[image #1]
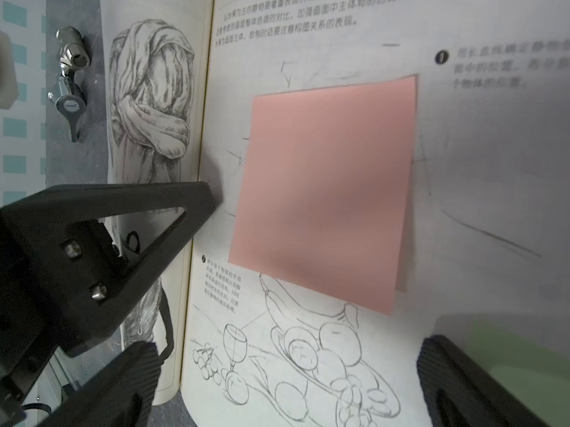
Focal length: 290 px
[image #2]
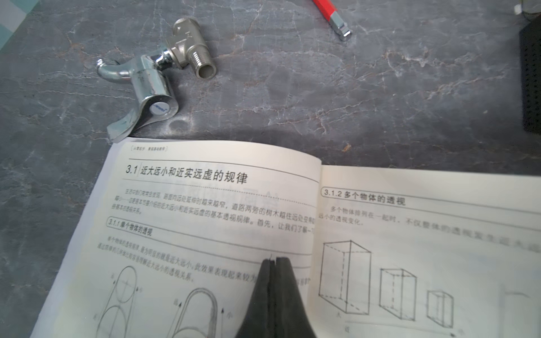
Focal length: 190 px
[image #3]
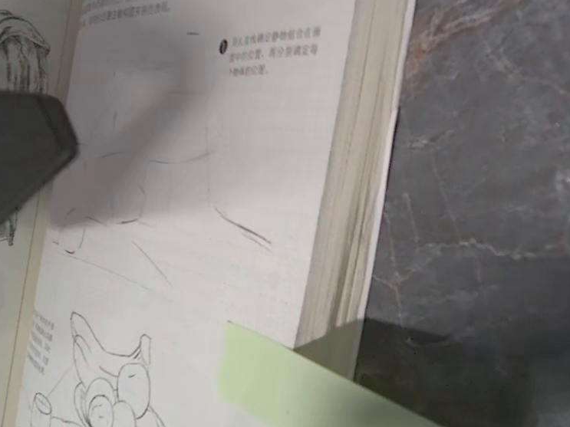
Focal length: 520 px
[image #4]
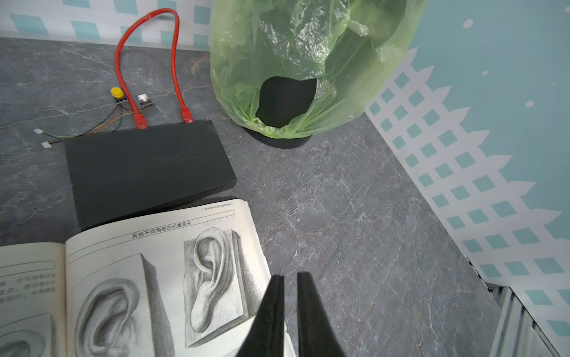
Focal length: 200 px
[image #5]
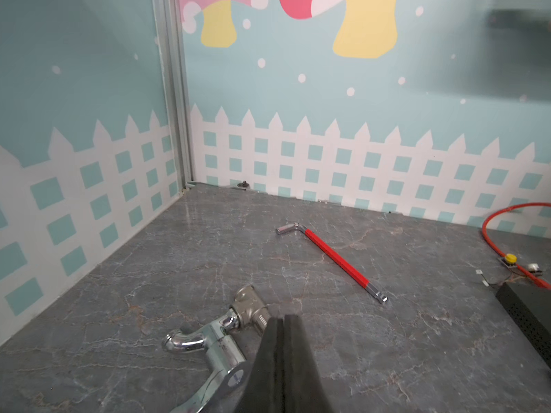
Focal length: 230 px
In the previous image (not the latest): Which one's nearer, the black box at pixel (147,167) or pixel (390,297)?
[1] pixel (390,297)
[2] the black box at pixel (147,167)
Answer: 2
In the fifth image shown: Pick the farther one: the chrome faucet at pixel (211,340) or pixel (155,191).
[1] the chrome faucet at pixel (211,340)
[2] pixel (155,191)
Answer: 2
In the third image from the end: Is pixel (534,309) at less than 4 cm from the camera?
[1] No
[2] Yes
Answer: 1
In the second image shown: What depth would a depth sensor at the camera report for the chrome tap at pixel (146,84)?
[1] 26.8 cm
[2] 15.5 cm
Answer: 2
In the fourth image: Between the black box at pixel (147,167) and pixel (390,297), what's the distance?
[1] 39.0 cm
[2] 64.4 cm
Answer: 1
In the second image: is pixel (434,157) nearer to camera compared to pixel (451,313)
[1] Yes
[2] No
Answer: 2
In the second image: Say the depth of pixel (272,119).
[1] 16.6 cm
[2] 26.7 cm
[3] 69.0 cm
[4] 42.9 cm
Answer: 1
